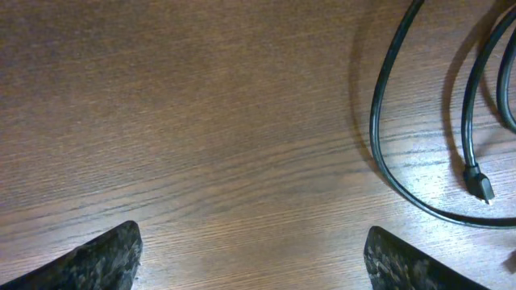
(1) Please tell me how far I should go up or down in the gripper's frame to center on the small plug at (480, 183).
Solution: down 0.036 m
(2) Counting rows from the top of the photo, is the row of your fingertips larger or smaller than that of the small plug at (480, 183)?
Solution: larger
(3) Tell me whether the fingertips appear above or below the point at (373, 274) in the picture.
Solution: above
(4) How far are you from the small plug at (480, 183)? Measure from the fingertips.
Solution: 0.188 m
